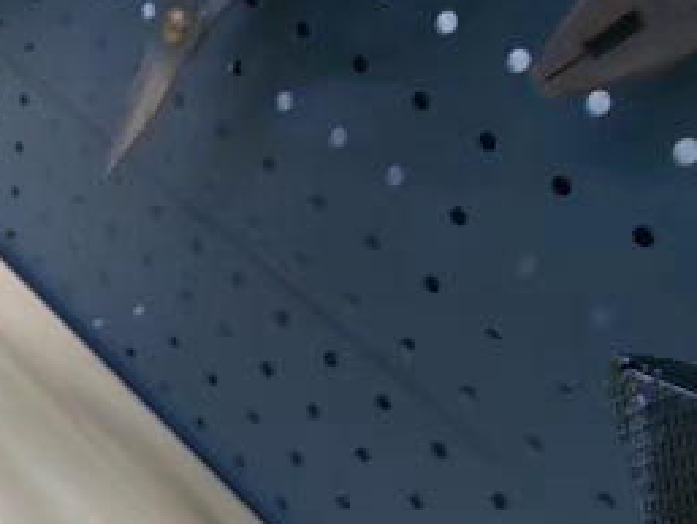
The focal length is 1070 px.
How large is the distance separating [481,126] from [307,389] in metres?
0.126

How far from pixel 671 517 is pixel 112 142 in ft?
1.133

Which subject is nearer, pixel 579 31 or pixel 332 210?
pixel 579 31

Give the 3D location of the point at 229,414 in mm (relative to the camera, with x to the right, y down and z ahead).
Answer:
(-46, 59, 416)

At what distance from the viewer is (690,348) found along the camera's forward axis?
10.73 inches

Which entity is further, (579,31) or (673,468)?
(579,31)

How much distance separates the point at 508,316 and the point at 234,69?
0.401 ft

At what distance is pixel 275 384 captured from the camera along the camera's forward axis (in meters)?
0.391

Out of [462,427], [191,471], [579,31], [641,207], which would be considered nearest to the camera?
[579,31]

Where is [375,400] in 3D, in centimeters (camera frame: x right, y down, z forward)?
(0.8, 4.5, 35.5)

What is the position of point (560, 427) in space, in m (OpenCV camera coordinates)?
(0.057, 0.045, 0.307)

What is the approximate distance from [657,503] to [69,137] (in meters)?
0.371

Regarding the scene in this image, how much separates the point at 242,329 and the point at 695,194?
0.599ft

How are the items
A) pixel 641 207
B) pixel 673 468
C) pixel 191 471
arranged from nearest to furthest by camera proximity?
pixel 673 468
pixel 641 207
pixel 191 471

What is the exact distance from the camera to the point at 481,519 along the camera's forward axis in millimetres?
339

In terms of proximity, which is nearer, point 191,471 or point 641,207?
point 641,207

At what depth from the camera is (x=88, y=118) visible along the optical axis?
0.424 meters

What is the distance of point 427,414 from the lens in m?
0.341

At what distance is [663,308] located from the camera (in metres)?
0.274

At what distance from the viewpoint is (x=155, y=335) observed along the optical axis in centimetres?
43.7

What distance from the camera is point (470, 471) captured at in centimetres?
33.7

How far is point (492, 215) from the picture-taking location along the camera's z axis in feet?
0.985

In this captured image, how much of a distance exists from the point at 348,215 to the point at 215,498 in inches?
5.71
